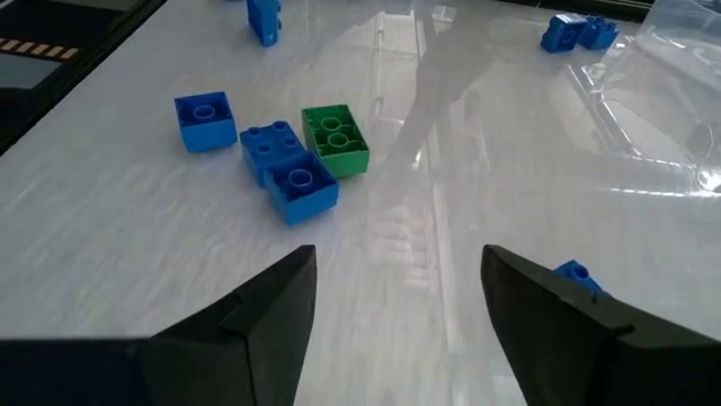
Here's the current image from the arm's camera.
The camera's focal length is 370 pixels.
**Hey, which is nearer the camera, the point at <664, 290> or the point at <528, 344>?**
The point at <528, 344>.

**Estimate the camera's range to the point at <104, 300>.**
170 millimetres.

**Compare the depth of the point at <245, 310> and the point at <154, 319>. Which is farther?**
The point at <154, 319>.

**The point at <153, 141> — depth?**
240 millimetres.

**depth from camera for the point at <341, 257>**
200 millimetres.

